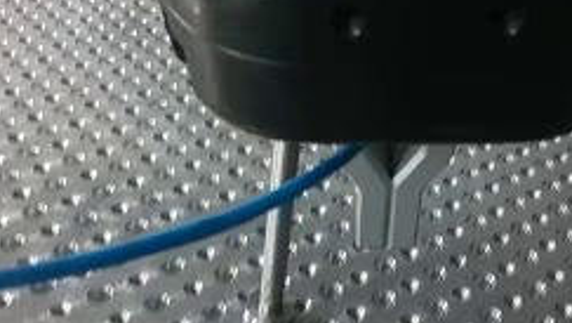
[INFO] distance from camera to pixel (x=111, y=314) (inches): 10
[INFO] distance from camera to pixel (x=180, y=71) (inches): 16
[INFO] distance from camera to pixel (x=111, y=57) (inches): 16
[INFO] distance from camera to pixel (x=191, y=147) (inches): 13
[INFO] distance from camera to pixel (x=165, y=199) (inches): 12
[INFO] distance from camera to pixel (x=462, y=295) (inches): 11
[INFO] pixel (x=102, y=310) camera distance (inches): 10
